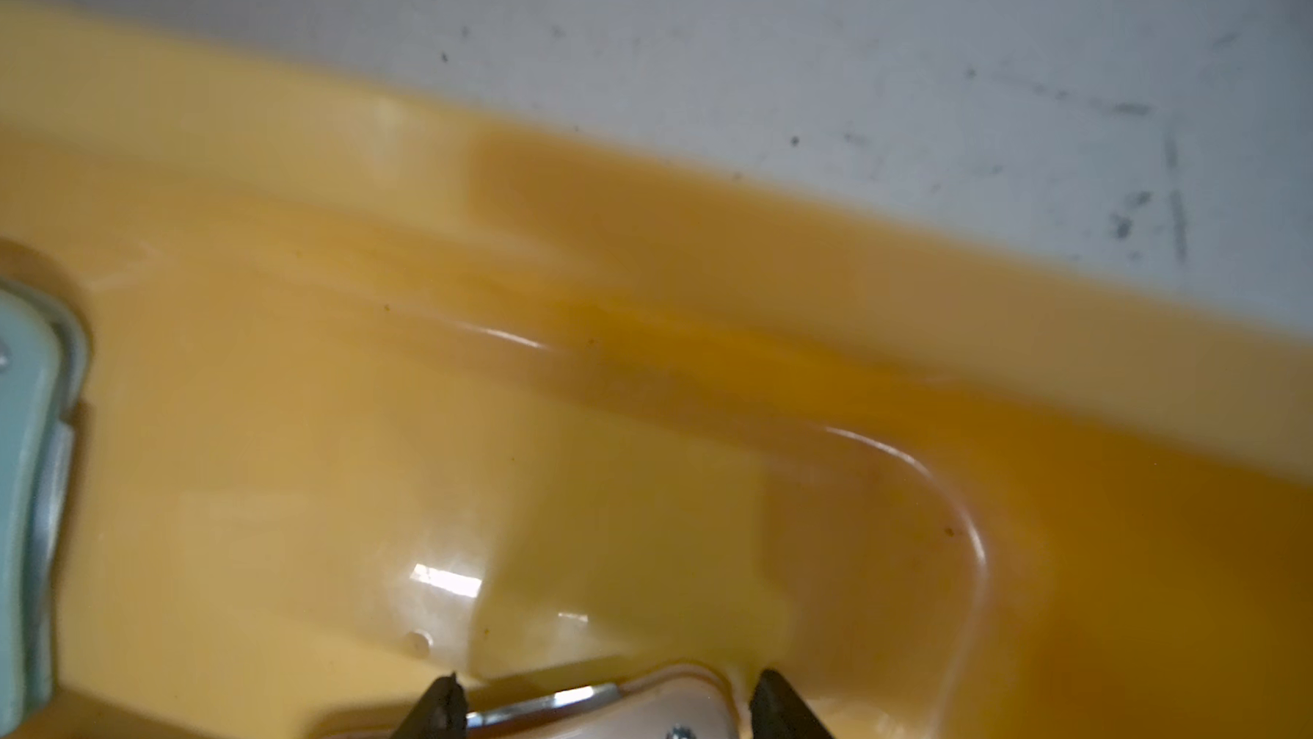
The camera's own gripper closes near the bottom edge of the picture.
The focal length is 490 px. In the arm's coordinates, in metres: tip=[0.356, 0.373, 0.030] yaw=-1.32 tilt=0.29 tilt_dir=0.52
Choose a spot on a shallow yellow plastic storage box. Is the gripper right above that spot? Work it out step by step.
Shallow yellow plastic storage box: at (757, 429)
Going straight down, the gripper lands at: (605, 690)
Gap right in the picture: about 0.026 m
Gap up in the picture: about 0.051 m
Picture right, in the arm's axes = (cos(yaw), sin(yaw)) = (cos(-1.32), sin(-1.32)) = (0.248, -0.969)
Picture up, in the arm's axes = (-sin(yaw), cos(yaw)) = (0.969, 0.248)
Move = gap right * picture right + gap up * picture up = 0.026 * (0.248, -0.969) + 0.051 * (0.969, 0.248) = (0.056, -0.013) m
New position = tip + move = (0.356, 0.373) + (0.056, -0.013) = (0.412, 0.360) m
Distance to move = sqrt(0.056^2 + (-0.013)^2) = 0.057 m
Lined up (within 0.02 m)? 0.057 >= 0.02, so no
